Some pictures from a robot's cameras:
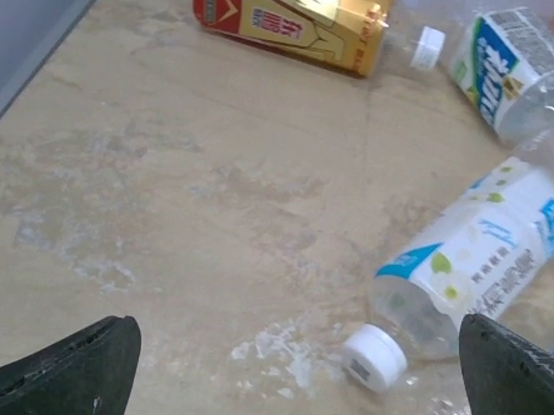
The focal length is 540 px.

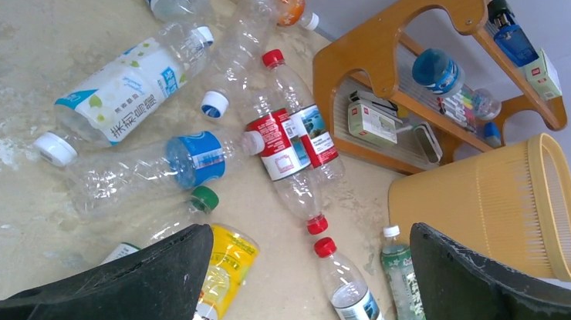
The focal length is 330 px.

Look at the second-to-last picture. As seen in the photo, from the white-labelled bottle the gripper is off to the left.
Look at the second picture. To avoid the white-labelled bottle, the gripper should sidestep right.
